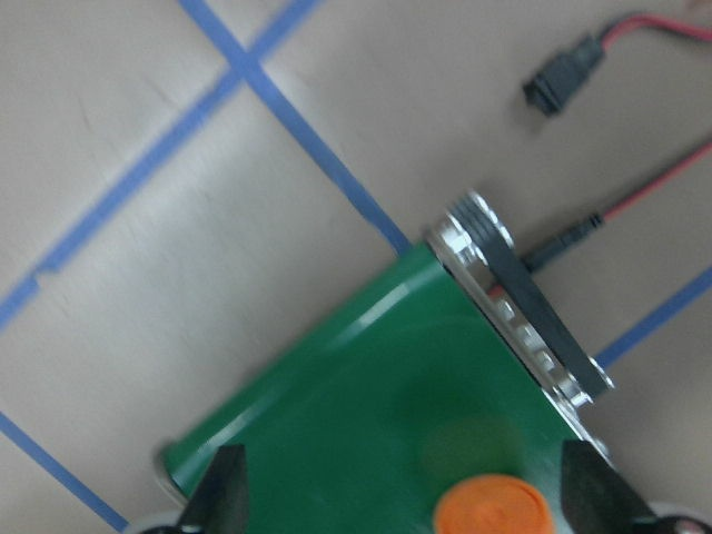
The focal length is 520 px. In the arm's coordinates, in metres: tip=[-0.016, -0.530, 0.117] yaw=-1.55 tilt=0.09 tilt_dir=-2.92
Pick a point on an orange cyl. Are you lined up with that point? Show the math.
Orange cyl: at (487, 503)
Spot straight below the gripper: (387, 381)
Offset right in the image ≈ 0.044 m
Offset up in the image ≈ -0.059 m
Image right, in the arm's axes = (cos(yaw), sin(yaw)) = (cos(-1.55), sin(-1.55)) = (0.021, -1.000)
Image up, in the arm's axes = (-sin(yaw), cos(yaw)) = (1.000, 0.021)
Move = offset right × image right + offset up × image up = 0.044 × (0.021, -1.000) + (-0.059) × (1.000, 0.021) = (-0.058, -0.045) m
Goal = tip + move = (-0.016, -0.530) + (-0.058, -0.045) = (-0.074, -0.575) m
Length of the move = √((-0.058)² + (-0.045)²) = 0.073 m
Lined up (within 0.02 m)? 0.073 ≥ 0.02, so no
